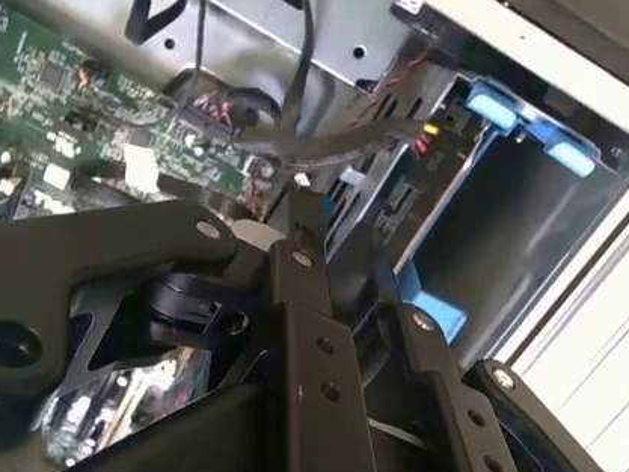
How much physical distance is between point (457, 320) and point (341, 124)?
0.531 feet

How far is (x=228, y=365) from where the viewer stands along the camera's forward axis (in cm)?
11.0

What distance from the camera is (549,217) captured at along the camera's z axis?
0.798ft

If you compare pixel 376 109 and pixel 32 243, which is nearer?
pixel 32 243

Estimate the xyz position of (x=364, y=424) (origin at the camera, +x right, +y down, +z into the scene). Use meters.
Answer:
(0.007, 0.025, 0.078)

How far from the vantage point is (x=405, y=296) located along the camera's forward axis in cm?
23.0

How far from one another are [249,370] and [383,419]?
0.03 metres

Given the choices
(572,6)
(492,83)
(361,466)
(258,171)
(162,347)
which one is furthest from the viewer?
(258,171)

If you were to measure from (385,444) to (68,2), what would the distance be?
0.33 metres

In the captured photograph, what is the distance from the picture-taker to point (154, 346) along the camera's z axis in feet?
0.34

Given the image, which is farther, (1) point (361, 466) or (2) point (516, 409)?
(2) point (516, 409)

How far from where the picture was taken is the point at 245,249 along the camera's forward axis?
0.12 meters

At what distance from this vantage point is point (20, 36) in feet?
1.07

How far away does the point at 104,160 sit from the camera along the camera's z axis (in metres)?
0.35

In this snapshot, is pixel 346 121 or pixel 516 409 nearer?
pixel 516 409

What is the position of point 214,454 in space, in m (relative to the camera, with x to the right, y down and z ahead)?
(-0.012, 0.027, 0.072)

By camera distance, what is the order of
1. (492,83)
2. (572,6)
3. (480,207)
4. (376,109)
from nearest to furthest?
(572,6) < (492,83) < (376,109) < (480,207)

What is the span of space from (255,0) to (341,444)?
211mm

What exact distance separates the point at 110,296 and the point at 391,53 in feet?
0.62

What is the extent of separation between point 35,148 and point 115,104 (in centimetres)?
5.6

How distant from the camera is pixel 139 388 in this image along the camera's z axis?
38.4 cm

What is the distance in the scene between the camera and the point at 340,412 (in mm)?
78

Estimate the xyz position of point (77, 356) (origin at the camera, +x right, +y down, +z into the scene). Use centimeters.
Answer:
(-3.6, 1.9, 9.0)
